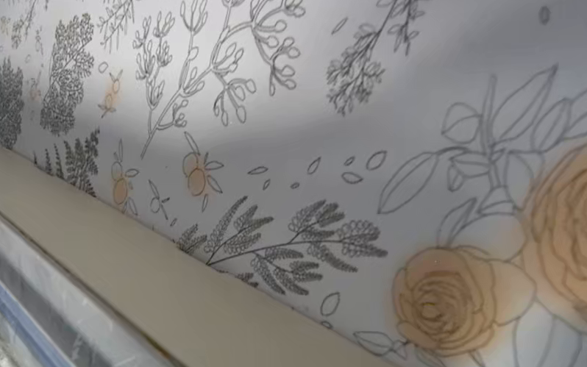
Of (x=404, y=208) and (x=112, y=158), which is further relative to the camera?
(x=112, y=158)

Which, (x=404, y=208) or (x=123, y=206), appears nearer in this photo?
(x=404, y=208)

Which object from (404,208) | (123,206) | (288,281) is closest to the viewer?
(404,208)

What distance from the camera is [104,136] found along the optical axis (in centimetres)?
24.7

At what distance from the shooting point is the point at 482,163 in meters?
0.134

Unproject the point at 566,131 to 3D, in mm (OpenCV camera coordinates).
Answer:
(59, -9, 124)

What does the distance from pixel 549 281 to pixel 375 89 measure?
0.066m

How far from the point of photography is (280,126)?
0.175 metres

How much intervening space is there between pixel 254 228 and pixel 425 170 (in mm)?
64

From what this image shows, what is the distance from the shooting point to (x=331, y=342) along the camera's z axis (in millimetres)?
148

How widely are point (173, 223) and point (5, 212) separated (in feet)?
0.227

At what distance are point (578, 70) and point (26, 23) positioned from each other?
31.4 centimetres

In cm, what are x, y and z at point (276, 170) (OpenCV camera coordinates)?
(-0.7, -0.3, 17.4)

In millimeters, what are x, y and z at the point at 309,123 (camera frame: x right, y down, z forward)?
(4, -17, 167)

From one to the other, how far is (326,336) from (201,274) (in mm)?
54

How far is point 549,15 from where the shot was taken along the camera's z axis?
128mm

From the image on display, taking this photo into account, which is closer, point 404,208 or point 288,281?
point 404,208

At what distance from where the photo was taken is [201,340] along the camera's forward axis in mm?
126

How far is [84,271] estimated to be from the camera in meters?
0.148

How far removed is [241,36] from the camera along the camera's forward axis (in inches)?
7.46

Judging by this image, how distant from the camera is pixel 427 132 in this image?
0.469 ft

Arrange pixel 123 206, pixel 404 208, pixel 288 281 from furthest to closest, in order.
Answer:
pixel 123 206, pixel 288 281, pixel 404 208
